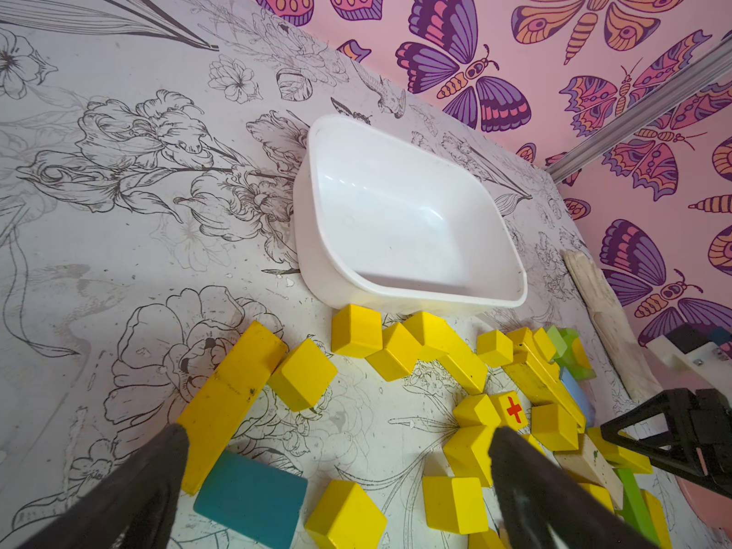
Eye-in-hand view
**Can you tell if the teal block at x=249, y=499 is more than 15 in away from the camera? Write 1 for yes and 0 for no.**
0

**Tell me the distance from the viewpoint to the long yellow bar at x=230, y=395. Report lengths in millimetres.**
The depth is 177 mm.

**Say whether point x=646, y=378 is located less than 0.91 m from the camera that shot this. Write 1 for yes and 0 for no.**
1

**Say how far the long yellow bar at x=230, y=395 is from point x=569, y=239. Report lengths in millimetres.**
About 705 mm.

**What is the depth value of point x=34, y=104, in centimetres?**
That's 19.2 cm.

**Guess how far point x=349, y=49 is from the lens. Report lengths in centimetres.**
Approximately 49.7 cm.

